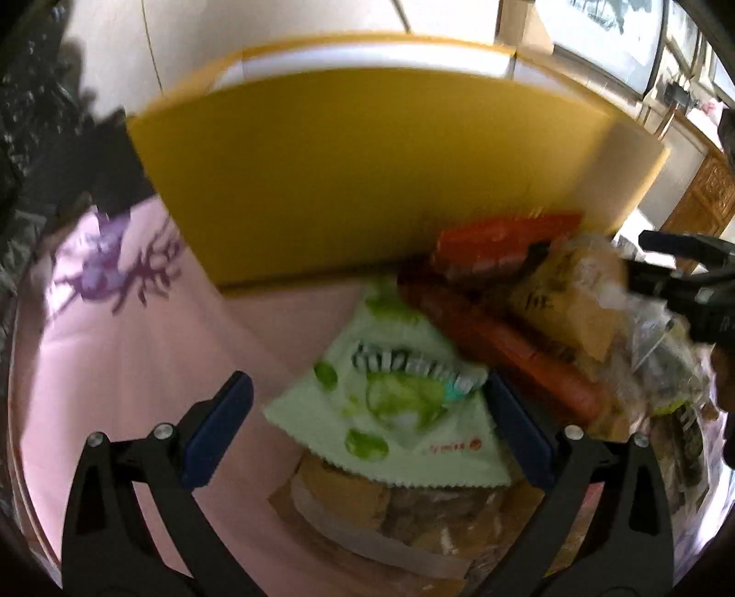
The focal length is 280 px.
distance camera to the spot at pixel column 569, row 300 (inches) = 4
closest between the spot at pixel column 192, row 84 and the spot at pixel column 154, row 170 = spot at pixel column 154, row 170
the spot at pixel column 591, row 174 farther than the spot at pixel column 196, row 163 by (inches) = 1
